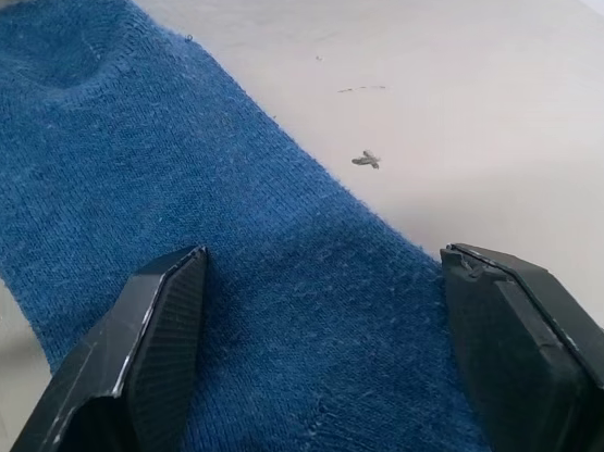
Input: Assess if pixel (582, 337) is at a larger distance from the camera than pixel (158, 40). (yes/no)
Output: no
Input: How far does pixel (514, 318) lie from the point of view of this shot?
Output: Roughly 7.0 centimeters from the viewpoint.
Input: Which one's nearer, pixel (287, 444) or pixel (120, 375)?
Output: Pixel (120, 375) is nearer.
Input: If you measured straight from pixel (358, 346) to pixel (287, 444) with a ruler, what would you get?
Output: 2.4 centimeters or so.
Input: What's the range from the camera to pixel (362, 378)?
Output: Approximately 9.0 centimeters.
Input: From pixel (362, 378), how far is pixel (120, 375)?
Output: roughly 5.0 centimeters
